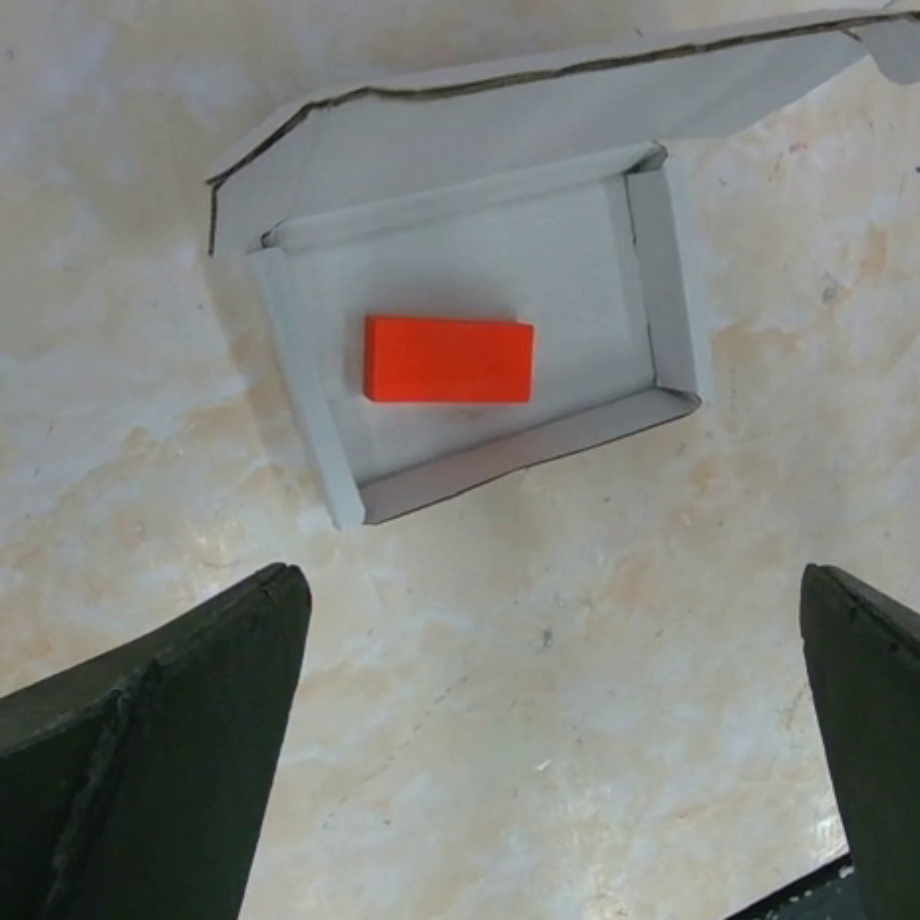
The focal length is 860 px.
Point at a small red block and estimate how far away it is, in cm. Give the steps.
Pixel: (440, 358)
Edge pixels: (366, 358), (531, 358)
Span in pixels = 531 − 366 = 165 px
True span ≈ 5.1 cm
Distance = focal length × true span ÷ span in pixels = 860 × 5.1 ÷ 165 = 26.6 cm
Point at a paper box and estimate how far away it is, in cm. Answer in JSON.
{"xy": [398, 233], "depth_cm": 25.7}
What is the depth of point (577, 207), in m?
0.278
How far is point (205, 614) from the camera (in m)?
0.118
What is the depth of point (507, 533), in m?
0.295
